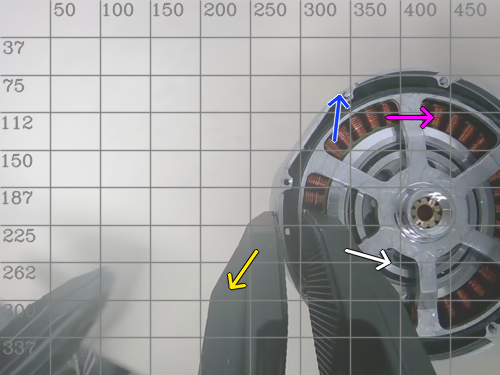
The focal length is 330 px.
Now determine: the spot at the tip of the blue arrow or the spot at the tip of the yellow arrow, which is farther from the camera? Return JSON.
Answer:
{"value": "spot at the tip of the blue arrow"}
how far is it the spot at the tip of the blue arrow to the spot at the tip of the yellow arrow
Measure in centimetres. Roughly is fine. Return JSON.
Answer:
{"value_cm": 7}
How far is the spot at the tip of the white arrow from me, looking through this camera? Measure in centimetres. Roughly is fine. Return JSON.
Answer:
{"value_cm": 10}
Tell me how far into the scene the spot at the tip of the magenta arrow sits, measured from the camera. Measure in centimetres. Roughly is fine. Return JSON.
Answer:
{"value_cm": 9}
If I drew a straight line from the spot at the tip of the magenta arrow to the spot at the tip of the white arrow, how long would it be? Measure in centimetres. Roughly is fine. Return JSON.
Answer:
{"value_cm": 4}
